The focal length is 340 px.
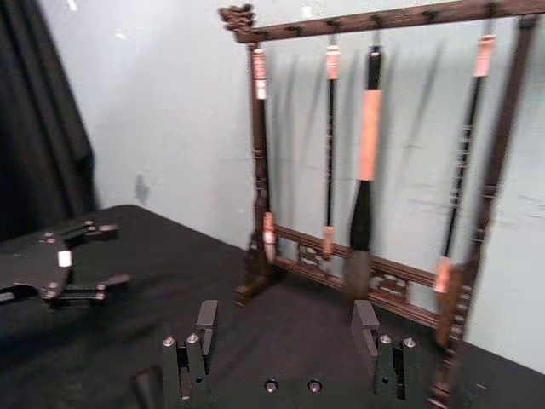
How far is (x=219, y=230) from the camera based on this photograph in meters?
0.634

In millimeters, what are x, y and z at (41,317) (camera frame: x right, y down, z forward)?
(-315, 155, 457)

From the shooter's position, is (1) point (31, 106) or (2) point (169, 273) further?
(1) point (31, 106)

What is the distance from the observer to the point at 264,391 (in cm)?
10.1

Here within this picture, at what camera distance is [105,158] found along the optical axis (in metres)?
0.877

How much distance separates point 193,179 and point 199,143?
0.258 ft

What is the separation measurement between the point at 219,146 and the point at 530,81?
16.33 inches

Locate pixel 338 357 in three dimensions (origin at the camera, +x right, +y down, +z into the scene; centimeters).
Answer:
(7.5, 16.9, 36.8)

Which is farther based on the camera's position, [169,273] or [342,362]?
[169,273]

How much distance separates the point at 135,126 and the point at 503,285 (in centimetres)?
69.5

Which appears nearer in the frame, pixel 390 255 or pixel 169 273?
pixel 390 255

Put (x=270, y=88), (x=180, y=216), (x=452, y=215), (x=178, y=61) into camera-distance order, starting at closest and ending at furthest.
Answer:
1. (x=452, y=215)
2. (x=270, y=88)
3. (x=178, y=61)
4. (x=180, y=216)

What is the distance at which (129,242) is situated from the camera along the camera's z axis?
2.128 feet

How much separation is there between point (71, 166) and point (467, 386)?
3.147ft

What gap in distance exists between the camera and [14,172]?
82.4cm

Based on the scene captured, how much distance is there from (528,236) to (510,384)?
0.489 feet

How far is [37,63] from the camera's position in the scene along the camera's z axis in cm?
79.6

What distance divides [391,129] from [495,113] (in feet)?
0.309

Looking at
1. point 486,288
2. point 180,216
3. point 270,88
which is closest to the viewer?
point 486,288

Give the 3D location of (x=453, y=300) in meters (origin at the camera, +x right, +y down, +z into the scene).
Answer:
(0.169, 0.089, 0.308)

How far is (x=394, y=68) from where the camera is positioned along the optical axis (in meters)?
0.333

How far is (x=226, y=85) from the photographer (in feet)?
1.652

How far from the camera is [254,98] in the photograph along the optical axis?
0.365m
